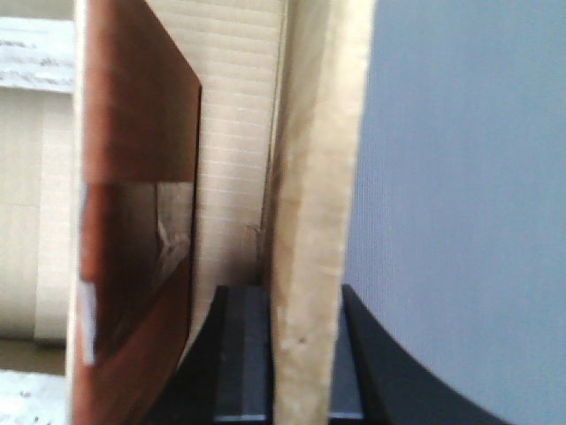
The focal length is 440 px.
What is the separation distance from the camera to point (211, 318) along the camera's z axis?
0.093 m

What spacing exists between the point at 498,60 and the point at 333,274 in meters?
0.394

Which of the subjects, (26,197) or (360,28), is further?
(26,197)

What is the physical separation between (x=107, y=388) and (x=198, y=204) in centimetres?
14.4

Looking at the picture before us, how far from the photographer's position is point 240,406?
2.71 inches

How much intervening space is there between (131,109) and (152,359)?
7.6cm

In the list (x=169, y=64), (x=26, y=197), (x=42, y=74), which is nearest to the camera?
(x=169, y=64)

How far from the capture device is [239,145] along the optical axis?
24.7 cm

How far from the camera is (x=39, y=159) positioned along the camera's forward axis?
0.786 ft

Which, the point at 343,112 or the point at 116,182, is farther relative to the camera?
the point at 116,182

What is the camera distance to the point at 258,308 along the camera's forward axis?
0.306ft

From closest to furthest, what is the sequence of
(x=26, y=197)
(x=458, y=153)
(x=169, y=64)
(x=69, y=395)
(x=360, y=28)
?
(x=360, y=28) < (x=69, y=395) < (x=169, y=64) < (x=26, y=197) < (x=458, y=153)

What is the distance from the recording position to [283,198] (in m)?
0.092

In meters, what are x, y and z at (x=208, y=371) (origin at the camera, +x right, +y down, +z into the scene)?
(-0.013, 0.030, 0.078)

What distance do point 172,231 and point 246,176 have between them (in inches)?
3.74

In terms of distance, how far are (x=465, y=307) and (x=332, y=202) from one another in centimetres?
33.6

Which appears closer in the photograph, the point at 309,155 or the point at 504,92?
the point at 309,155

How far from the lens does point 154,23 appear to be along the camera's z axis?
120mm

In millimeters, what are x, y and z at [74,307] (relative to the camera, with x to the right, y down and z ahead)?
(-42, 22, 89)

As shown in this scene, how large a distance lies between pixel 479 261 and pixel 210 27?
27.7 centimetres

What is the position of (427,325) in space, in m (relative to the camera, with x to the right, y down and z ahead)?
(0.117, 0.103, 0.361)

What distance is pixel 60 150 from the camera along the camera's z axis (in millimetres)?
240

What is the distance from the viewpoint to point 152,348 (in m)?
0.134
